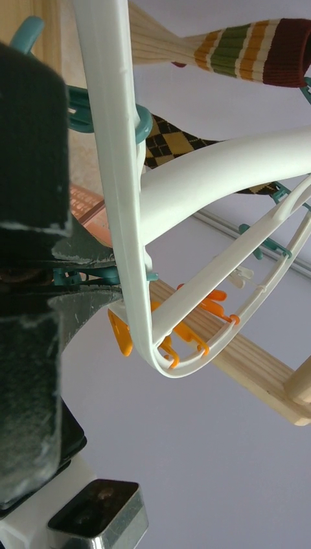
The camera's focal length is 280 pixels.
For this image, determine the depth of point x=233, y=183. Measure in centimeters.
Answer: 13.7 cm.
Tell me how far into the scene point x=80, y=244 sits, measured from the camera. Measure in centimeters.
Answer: 8.7 cm.
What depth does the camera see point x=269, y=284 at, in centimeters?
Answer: 29.3 cm.
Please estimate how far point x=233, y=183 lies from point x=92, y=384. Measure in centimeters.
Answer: 65.1 cm.
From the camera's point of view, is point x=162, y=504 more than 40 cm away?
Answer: Yes.
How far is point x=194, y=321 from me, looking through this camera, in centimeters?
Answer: 27.4 cm.
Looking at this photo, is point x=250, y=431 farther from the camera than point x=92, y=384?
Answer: No.
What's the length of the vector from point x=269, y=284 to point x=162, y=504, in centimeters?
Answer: 50.7 cm.
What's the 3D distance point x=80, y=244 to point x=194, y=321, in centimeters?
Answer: 20.3 cm.
